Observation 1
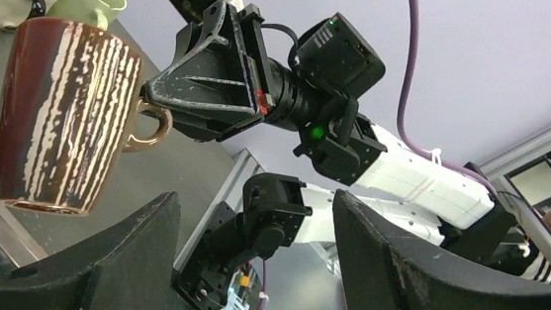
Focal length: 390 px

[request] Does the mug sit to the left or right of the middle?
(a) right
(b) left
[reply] b
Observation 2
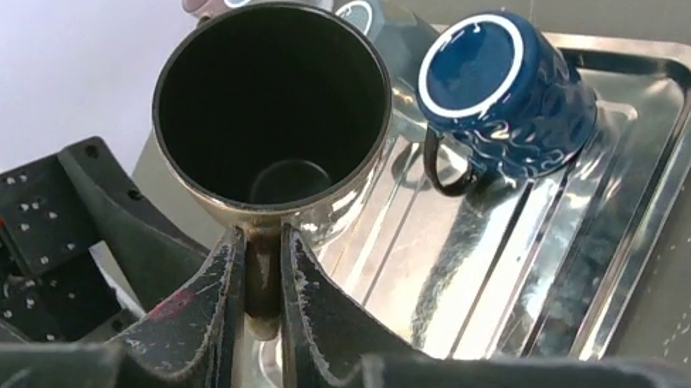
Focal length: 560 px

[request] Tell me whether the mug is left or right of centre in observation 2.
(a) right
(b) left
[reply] a
